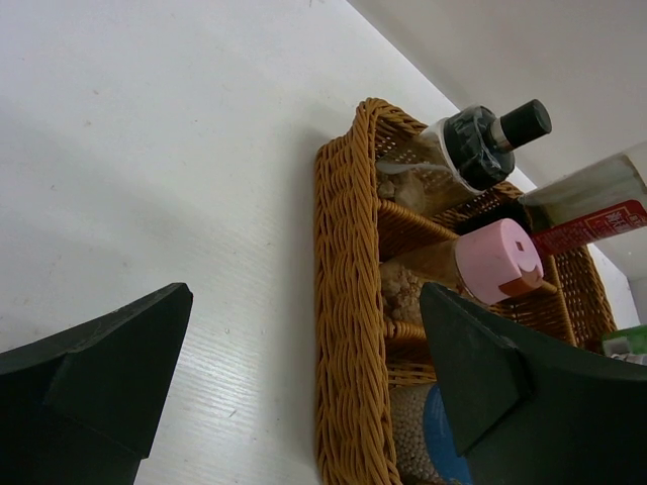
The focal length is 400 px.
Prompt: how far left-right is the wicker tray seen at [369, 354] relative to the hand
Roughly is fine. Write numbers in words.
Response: three centimetres right

